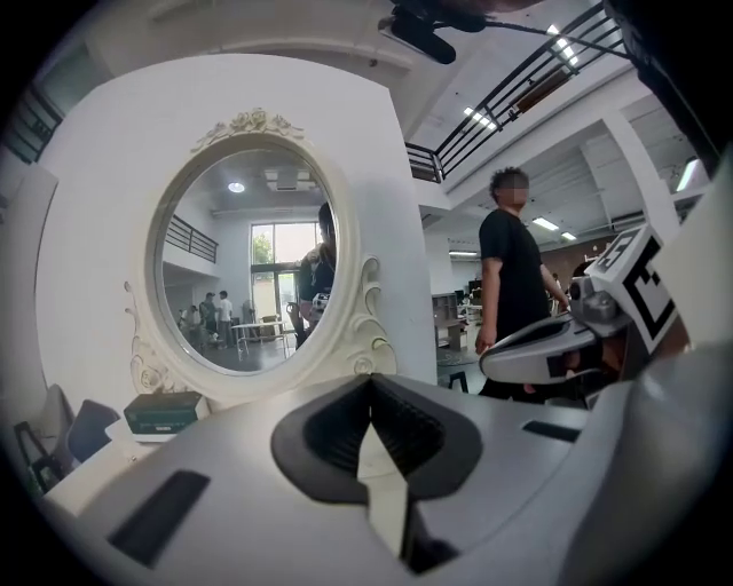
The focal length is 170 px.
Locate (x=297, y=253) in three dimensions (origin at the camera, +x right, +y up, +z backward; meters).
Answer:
(-0.153, 0.084, -0.357)

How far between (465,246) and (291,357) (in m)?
5.003

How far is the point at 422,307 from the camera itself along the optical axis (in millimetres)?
453

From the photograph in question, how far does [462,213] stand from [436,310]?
1877 millimetres

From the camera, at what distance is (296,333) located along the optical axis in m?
0.340

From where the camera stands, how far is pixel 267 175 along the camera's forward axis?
1.135ft

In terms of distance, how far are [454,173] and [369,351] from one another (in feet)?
10.242

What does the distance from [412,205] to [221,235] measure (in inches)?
19.97

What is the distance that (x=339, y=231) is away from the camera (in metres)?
0.349

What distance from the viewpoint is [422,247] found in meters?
0.467

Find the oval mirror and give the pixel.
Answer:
(246, 269)

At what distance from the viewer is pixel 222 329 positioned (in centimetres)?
30.6

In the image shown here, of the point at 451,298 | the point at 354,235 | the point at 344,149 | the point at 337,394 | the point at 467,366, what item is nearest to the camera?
the point at 337,394

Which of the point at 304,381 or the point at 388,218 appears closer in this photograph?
the point at 304,381

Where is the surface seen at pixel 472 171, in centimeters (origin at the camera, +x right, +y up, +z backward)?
(148.7, 171.7, -193.0)

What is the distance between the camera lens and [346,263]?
345 millimetres

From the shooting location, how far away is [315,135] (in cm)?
36.1

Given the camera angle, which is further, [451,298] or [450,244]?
[450,244]
